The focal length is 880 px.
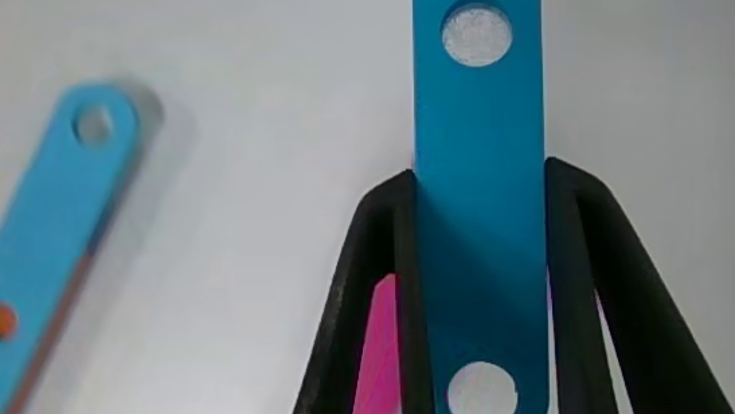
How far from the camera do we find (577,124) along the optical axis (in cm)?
20.1

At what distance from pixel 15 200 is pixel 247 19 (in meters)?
0.07

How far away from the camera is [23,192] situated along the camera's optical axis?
20.3 centimetres

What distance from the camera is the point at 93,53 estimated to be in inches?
8.50

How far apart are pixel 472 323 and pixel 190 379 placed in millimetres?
105

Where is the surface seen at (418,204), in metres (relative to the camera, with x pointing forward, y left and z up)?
(0.123, -0.007, 0.000)

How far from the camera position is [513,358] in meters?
0.12

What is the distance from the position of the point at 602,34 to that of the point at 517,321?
104mm

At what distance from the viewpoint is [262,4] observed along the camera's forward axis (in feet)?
0.70

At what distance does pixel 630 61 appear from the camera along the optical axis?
0.20 meters

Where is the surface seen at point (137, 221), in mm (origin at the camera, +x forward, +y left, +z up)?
(212, 54, -4)

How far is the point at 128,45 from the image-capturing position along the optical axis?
21.5 cm

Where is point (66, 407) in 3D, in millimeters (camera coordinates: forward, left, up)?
(210, 71, -48)

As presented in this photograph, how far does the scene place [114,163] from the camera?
0.661ft

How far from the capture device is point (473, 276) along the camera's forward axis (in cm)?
12.2

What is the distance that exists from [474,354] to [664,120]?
10.2cm

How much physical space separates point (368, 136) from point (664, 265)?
7.4 centimetres
